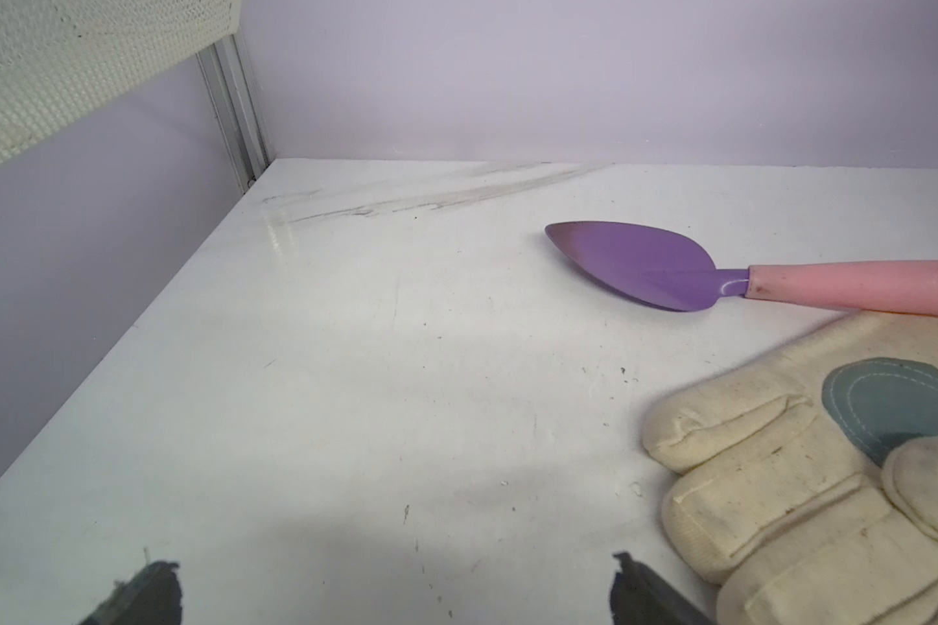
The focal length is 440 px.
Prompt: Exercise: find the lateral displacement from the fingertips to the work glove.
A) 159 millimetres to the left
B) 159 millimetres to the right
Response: B)

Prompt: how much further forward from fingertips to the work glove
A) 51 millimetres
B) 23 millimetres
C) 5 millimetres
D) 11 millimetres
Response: A)

